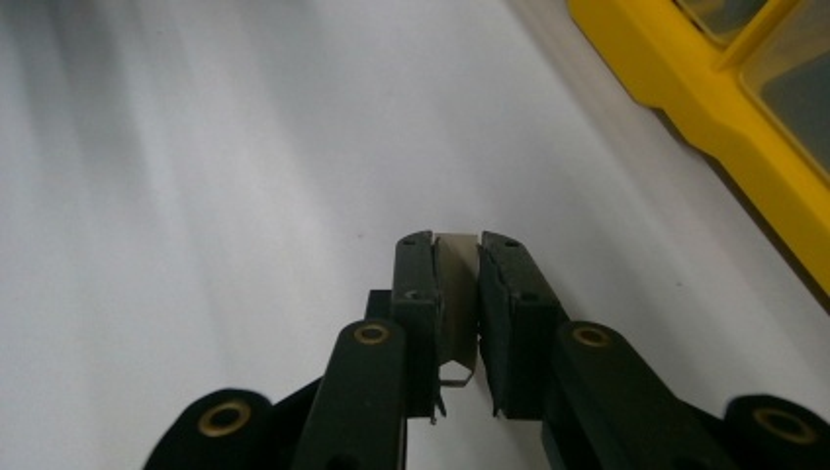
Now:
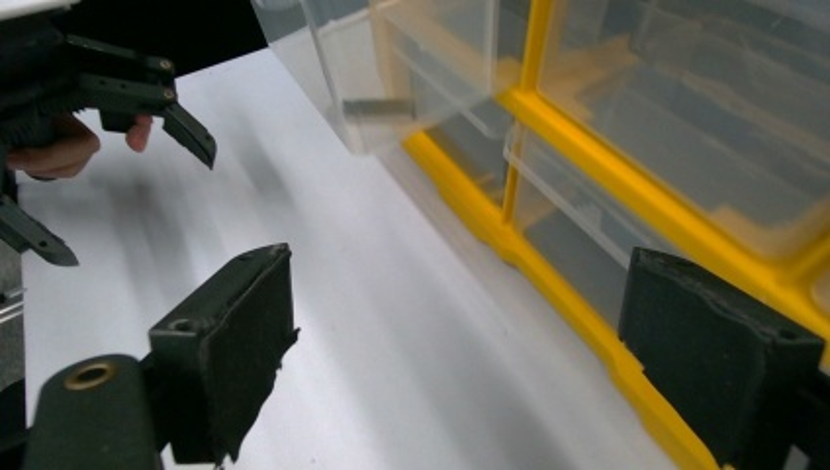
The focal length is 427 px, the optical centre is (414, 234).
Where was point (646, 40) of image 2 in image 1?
out of view
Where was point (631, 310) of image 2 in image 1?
on the gripper
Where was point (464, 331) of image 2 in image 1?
[601, 270]
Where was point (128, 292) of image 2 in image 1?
[21, 134]
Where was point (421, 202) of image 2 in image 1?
[529, 21]
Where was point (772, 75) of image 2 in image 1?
out of view
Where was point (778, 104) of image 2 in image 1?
out of view
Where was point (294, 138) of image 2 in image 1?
out of view
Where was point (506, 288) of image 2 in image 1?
[682, 197]
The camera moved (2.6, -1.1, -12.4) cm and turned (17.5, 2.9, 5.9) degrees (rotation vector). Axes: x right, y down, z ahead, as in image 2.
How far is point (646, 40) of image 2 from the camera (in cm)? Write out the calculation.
In image 1: out of view, so can't triangulate
Estimated depth ≈ 14.0 cm
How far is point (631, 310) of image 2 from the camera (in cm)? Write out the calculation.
In image 1: it moves with the camera, so can't triangulate
Estimated depth ≈ 9.1 cm
